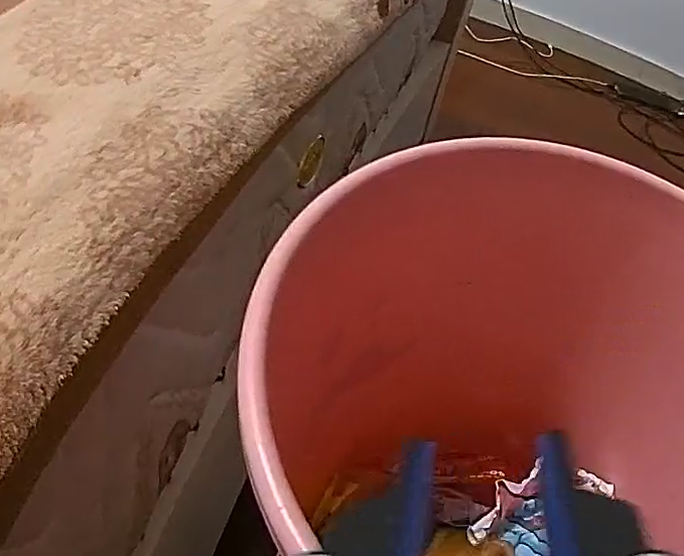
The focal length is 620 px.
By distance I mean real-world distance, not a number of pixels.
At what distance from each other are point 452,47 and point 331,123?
498 millimetres

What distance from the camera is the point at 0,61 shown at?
0.256m

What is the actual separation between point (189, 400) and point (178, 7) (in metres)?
0.215

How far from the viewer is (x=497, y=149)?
236 mm

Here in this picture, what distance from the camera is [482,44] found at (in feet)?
4.890

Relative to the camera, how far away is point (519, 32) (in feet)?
5.116

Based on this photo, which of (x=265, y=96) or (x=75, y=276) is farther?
(x=265, y=96)

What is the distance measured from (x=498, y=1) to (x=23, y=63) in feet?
4.993

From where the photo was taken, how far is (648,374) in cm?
27.6

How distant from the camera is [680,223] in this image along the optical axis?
238 millimetres

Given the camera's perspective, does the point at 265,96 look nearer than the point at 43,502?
No

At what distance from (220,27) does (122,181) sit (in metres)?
0.125

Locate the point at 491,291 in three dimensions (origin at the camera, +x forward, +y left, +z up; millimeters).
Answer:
(283, -69, -6)

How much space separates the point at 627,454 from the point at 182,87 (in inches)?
11.77

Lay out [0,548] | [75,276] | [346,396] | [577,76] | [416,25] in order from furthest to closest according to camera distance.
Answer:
[577,76], [416,25], [346,396], [75,276], [0,548]

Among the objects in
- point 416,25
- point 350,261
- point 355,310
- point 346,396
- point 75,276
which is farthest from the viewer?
point 416,25

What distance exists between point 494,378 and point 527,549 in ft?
0.310

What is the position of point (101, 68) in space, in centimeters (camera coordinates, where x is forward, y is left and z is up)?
(27.0, 11.9, 9.7)

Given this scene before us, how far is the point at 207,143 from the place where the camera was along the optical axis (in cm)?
26.7

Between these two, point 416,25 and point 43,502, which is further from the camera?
point 416,25

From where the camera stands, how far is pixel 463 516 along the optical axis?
0.307m

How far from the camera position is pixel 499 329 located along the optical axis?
298mm

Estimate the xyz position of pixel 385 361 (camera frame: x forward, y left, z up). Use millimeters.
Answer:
(297, -21, -40)
